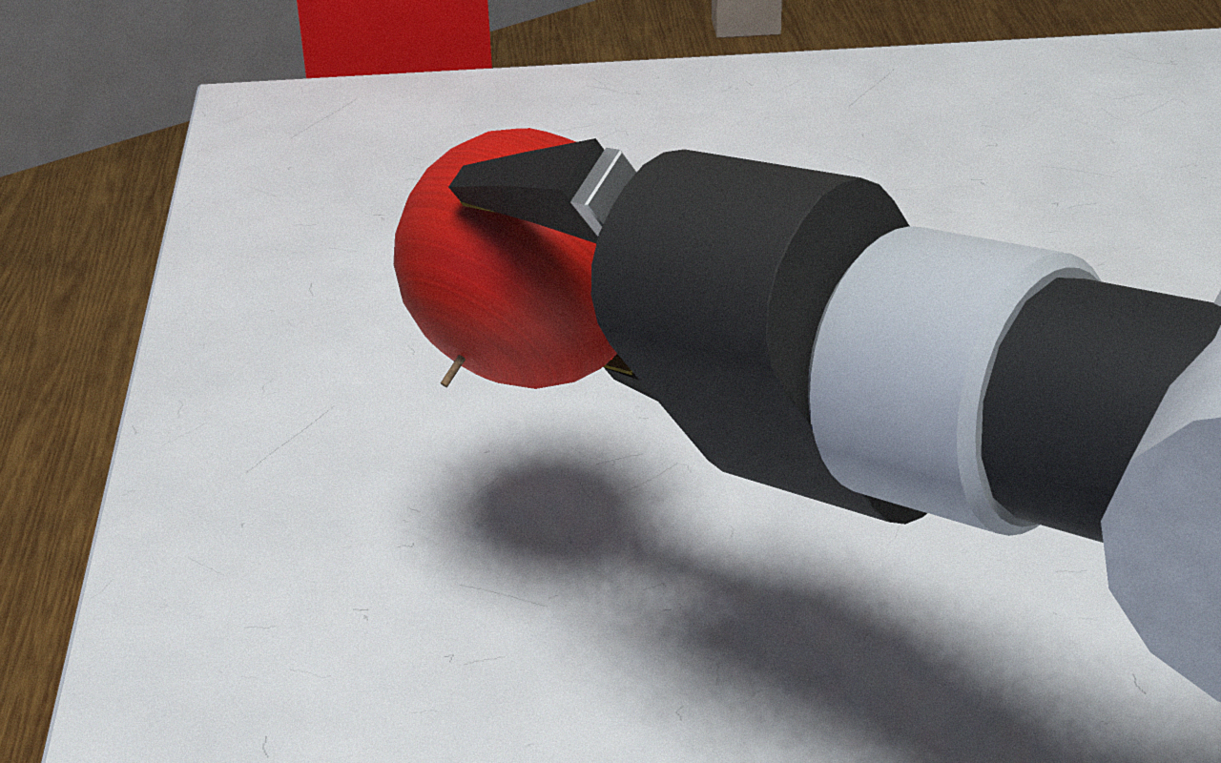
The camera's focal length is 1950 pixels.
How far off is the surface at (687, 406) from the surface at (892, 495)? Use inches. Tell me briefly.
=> About 2.6 inches apart.
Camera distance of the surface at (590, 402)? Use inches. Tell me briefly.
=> The camera is 29.5 inches from the surface at (590, 402).
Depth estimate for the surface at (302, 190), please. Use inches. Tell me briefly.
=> The surface at (302, 190) sits about 35.4 inches away.
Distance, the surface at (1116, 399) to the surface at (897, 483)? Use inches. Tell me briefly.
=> Approximately 2.5 inches.
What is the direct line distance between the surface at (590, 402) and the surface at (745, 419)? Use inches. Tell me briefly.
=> I get 9.9 inches.
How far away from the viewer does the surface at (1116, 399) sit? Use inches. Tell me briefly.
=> About 16.6 inches.
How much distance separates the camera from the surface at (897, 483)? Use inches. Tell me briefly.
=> The depth is 18.4 inches.
